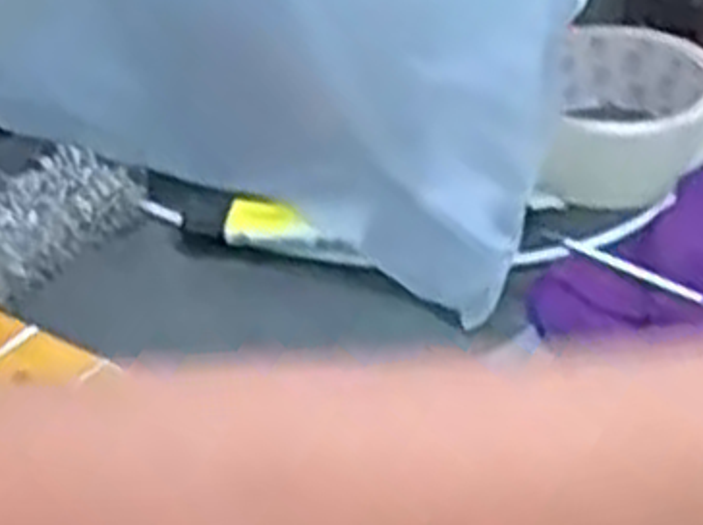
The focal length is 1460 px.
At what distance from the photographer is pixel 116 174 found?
60.8 cm

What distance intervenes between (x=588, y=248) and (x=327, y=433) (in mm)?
363

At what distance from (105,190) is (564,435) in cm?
38.8

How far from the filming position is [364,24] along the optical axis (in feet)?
1.80

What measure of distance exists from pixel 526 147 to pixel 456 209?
0.112 feet

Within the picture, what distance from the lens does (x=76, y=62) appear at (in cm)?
63.4

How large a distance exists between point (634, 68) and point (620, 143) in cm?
8.5

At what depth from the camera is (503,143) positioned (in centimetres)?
53.8

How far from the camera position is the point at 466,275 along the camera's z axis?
21.76 inches

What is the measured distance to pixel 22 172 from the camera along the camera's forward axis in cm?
62.0

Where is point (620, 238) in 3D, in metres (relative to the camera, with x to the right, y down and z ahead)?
(0.106, -0.010, 0.584)

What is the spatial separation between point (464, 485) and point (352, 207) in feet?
1.16

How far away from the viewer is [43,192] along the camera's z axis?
0.61 meters

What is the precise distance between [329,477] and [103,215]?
1.251ft

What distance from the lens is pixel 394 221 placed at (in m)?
0.58

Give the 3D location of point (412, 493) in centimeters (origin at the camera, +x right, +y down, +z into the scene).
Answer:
(1.0, 3.7, 23.8)

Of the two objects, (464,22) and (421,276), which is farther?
(421,276)

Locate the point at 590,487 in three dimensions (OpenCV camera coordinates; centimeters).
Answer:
(3.9, 3.7, 24.5)

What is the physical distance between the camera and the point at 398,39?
53.5 cm
